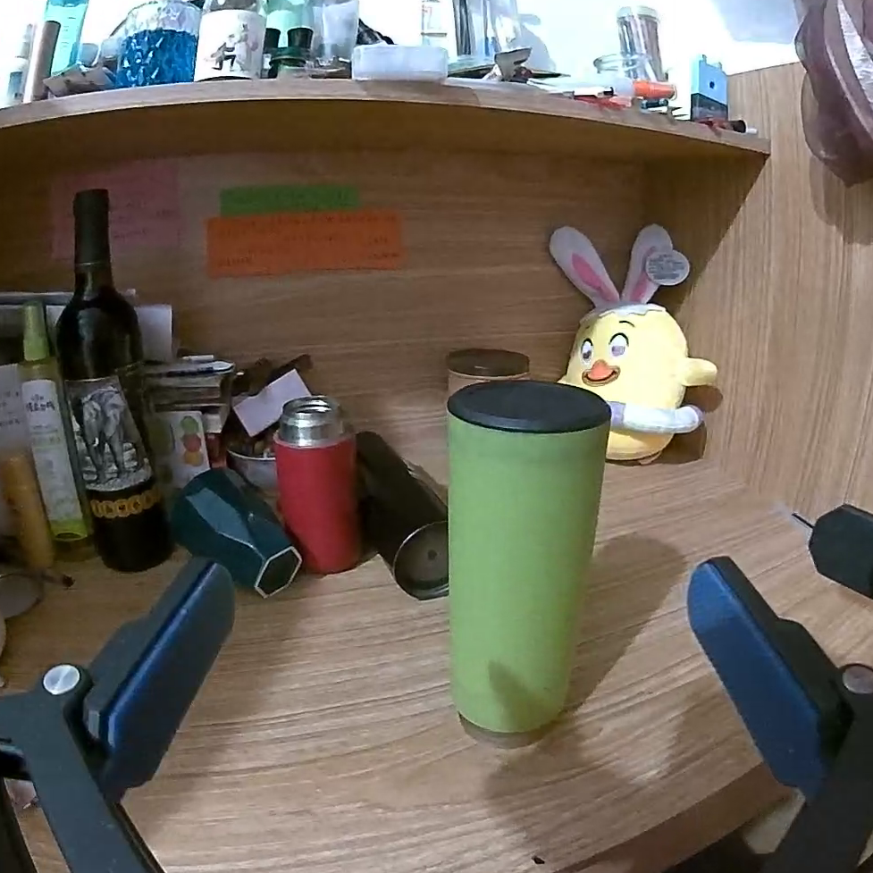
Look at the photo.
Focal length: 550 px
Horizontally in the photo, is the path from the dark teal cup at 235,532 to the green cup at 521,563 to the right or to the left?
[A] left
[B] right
[B] right
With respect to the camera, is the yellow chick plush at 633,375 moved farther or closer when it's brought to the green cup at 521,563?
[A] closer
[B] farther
[A] closer
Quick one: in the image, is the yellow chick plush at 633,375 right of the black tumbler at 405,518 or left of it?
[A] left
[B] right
[B] right
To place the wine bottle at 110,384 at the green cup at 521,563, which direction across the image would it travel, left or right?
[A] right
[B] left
[A] right
